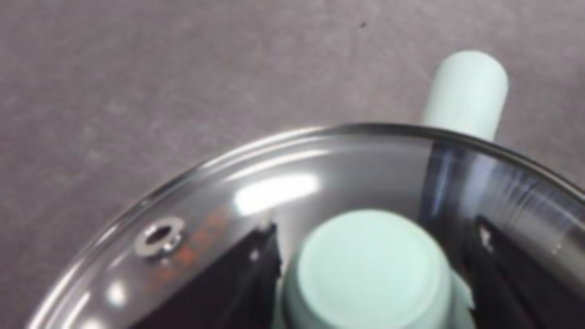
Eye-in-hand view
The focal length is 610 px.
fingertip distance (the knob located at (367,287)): 2 cm
